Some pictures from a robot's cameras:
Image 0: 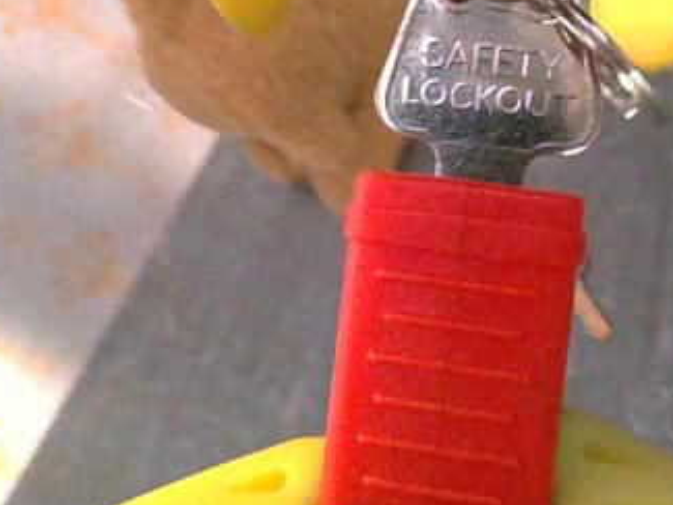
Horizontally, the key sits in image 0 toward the right.
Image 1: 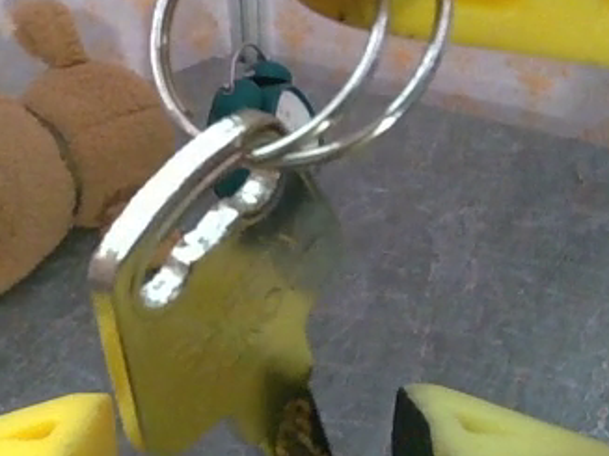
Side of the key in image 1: left.
